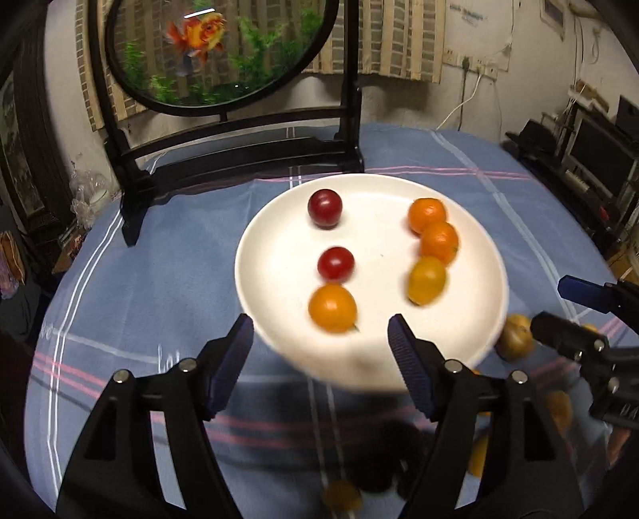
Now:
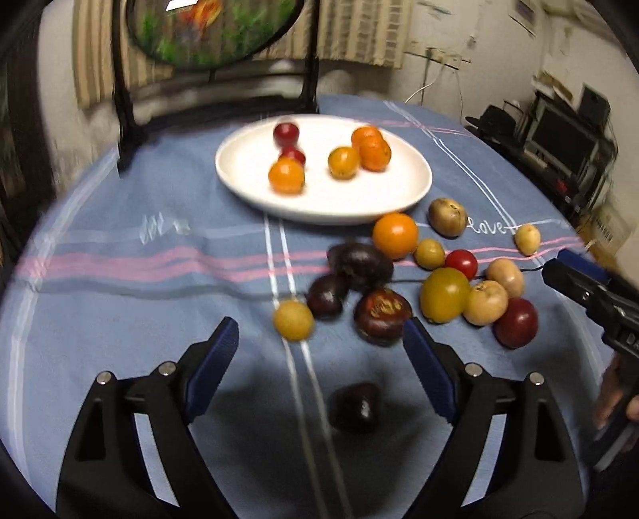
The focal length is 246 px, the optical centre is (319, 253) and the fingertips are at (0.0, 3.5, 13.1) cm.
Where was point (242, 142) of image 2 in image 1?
[269, 223]
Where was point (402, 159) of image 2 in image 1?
[473, 257]
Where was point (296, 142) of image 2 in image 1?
[338, 222]
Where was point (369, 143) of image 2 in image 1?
[436, 237]
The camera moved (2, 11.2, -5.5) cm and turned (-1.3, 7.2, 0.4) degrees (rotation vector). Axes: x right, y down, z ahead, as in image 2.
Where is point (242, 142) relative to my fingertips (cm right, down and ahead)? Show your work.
Match in image 1: (269, 223)
Lens distortion: too large to triangulate
Estimated depth ≈ 29.4 cm
Right of the camera ≈ -10.3 cm
Down from the camera ≈ -14.8 cm
Offset = (right, down, depth) - fingertips = (-10.3, -14.8, 29.4) - (0.0, 3.5, 13.1) = (-10.3, -18.3, 16.3) cm
Between the fingers? no
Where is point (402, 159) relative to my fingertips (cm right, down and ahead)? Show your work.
Match in image 1: (473, 257)
Lens distortion: too large to triangulate
Estimated depth ≈ 30.5 cm
Right of the camera ≈ 11.3 cm
Down from the camera ≈ -12.7 cm
Offset = (right, down, depth) - fingertips = (11.3, -12.7, 30.5) - (0.0, 3.5, 13.1) = (11.3, -16.2, 17.4) cm
Between the fingers? no
